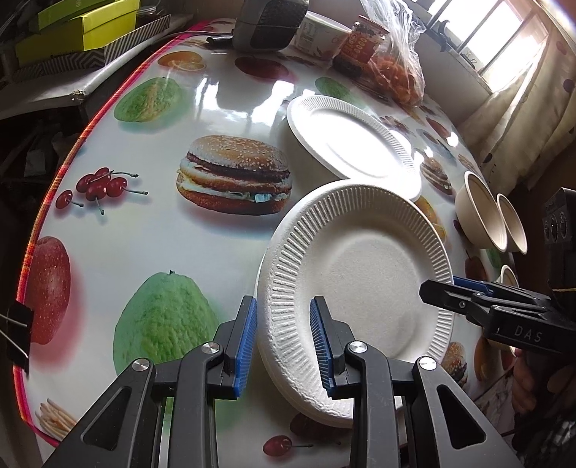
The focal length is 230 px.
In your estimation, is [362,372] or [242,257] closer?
[362,372]

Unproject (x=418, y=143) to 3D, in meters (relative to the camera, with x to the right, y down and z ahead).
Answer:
(0.226, -0.158, 0.341)

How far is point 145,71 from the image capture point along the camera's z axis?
0.21 m

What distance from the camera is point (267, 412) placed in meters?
0.12

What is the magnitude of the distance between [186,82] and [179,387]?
0.960 ft

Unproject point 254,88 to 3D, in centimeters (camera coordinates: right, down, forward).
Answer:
(-4.0, -18.1, 24.8)

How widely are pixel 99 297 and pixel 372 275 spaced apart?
7.51 inches

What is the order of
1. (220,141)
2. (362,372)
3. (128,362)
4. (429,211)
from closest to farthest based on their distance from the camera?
1. (362,372)
2. (128,362)
3. (220,141)
4. (429,211)

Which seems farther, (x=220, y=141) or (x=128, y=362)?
(x=220, y=141)

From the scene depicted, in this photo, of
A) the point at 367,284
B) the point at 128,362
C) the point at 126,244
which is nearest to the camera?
the point at 128,362

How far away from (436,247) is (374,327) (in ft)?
0.32

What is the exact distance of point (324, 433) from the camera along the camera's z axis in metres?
0.12

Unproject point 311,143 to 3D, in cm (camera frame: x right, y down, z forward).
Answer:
(2.2, -8.2, 20.1)

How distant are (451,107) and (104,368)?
1.05 m

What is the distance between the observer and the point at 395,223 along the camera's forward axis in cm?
18.0

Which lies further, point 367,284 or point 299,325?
point 367,284

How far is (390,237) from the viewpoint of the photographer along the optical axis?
0.18 metres

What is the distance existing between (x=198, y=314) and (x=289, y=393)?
72 millimetres

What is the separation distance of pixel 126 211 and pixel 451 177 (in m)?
0.47

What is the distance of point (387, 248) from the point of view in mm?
177

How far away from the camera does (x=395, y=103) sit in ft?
1.33

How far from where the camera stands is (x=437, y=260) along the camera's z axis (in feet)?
0.59

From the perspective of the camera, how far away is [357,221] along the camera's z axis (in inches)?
6.67
